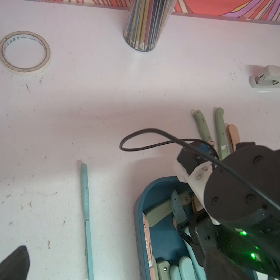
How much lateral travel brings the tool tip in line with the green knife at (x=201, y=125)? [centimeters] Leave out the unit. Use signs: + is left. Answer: -18
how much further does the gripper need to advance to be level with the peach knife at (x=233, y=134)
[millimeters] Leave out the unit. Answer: 299
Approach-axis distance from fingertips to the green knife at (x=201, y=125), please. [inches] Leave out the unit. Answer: 12
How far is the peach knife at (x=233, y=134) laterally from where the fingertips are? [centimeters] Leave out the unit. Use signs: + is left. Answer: -26
